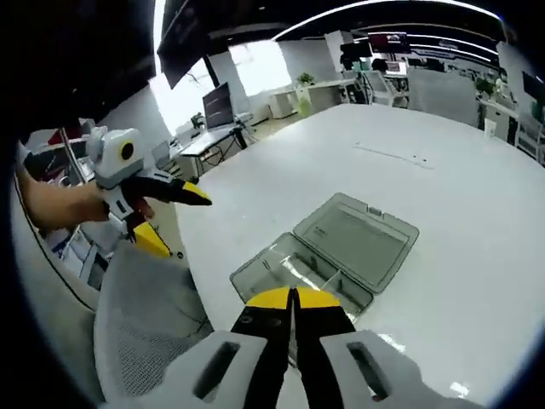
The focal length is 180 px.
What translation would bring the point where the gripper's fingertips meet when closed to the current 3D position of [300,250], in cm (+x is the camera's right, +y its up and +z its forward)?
(0.9, -1.3, 15.0)

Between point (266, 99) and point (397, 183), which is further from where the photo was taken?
point (266, 99)

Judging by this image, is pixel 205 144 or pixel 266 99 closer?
pixel 205 144

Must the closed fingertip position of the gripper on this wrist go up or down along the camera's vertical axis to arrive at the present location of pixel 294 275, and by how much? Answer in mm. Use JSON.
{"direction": "down", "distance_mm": 50}

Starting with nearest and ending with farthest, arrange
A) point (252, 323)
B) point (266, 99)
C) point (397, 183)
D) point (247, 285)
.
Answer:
point (252, 323)
point (247, 285)
point (397, 183)
point (266, 99)

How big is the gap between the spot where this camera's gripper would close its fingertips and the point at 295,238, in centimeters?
14.2

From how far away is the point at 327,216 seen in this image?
11.76 inches

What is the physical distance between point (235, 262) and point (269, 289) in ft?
0.316

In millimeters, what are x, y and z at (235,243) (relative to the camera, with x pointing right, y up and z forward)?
(-107, -74, 357)

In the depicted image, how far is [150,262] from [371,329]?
0.385 meters

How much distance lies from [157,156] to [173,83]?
2731mm

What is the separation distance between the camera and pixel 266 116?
4369mm

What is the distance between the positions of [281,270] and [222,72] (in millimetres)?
4794

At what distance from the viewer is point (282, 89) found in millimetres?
4200

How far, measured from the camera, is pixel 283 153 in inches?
24.96

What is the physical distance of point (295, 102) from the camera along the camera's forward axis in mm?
4037

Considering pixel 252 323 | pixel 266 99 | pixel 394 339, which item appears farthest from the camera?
pixel 266 99

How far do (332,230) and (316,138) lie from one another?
1.658 feet

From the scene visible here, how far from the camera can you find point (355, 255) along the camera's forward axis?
232 millimetres

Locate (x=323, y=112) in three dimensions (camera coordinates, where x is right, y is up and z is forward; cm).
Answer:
(23.3, 62.1, 103.3)

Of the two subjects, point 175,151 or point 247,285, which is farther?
point 175,151

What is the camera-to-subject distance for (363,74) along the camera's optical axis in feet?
5.620

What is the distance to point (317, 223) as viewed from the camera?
0.961ft

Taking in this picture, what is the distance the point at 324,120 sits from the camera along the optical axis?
0.862m

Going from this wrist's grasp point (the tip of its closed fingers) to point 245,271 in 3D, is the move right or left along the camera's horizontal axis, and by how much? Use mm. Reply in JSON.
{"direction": "left", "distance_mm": 73}

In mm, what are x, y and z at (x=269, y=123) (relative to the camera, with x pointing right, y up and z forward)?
(-459, 2191, 4280)

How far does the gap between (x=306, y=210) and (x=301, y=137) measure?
46.5 cm
